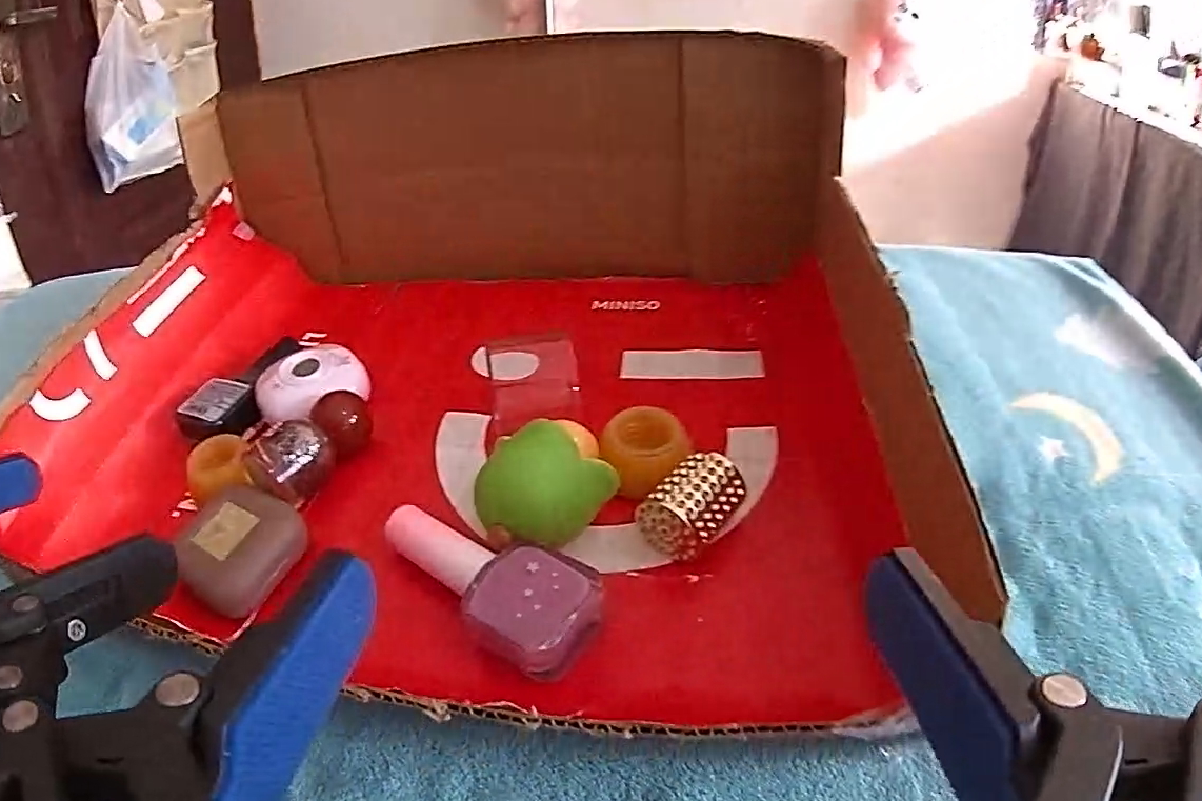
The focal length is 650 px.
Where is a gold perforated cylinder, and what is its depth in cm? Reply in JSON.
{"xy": [700, 494], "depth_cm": 20.2}
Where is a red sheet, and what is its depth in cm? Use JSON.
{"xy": [753, 632], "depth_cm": 18.3}
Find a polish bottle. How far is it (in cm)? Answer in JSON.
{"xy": [531, 603], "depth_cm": 17.6}
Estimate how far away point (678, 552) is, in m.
0.20
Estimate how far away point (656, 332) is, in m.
0.32
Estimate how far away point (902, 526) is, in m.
0.18
